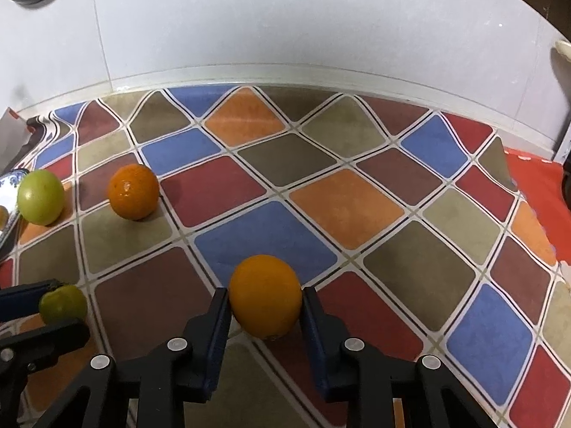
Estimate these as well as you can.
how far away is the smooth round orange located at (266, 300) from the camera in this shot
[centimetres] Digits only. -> 10.5
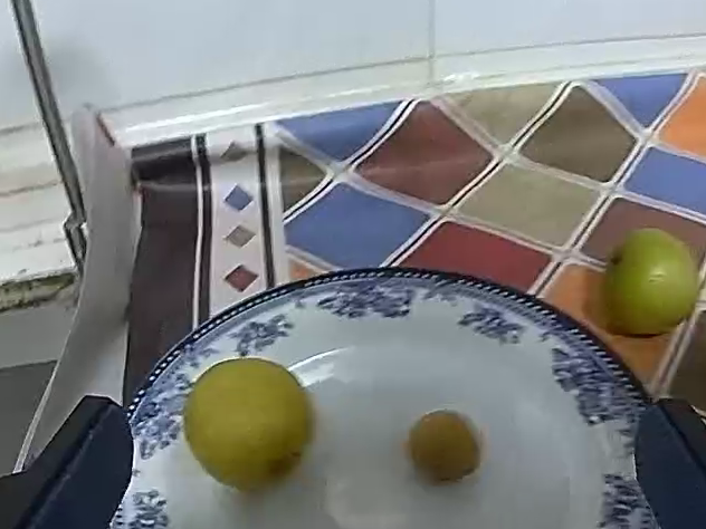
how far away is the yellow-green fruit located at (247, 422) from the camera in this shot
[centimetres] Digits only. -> 22.7
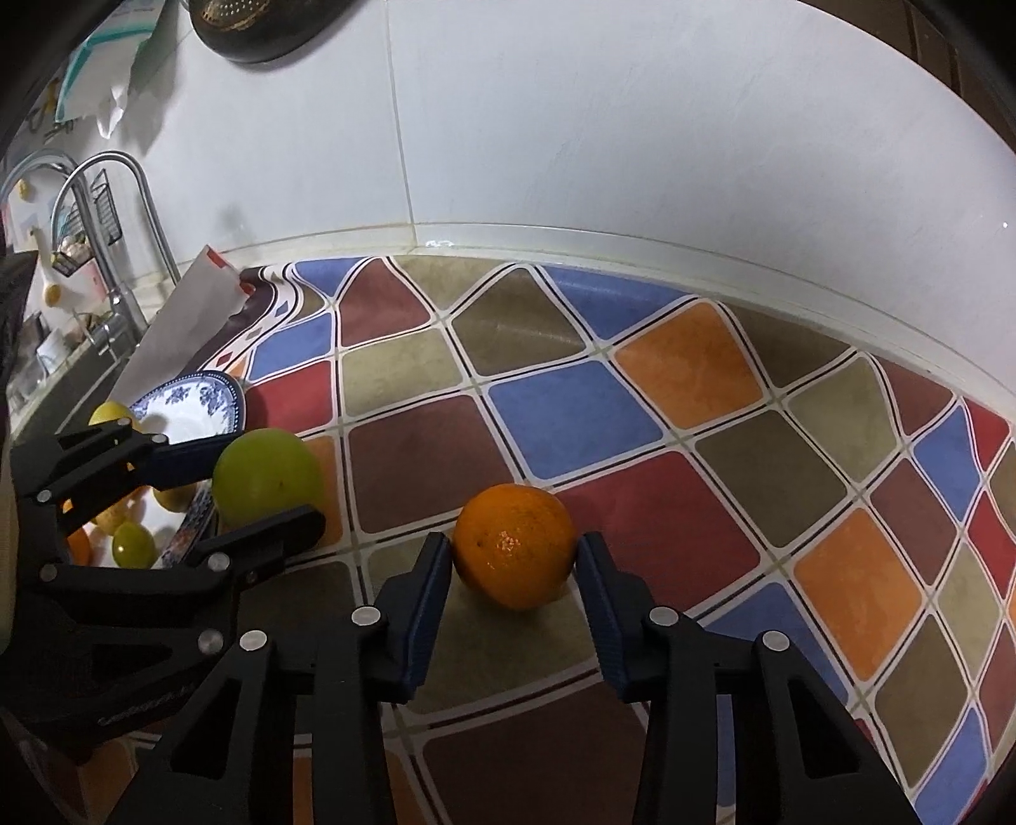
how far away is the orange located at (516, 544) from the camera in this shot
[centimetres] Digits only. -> 10.6
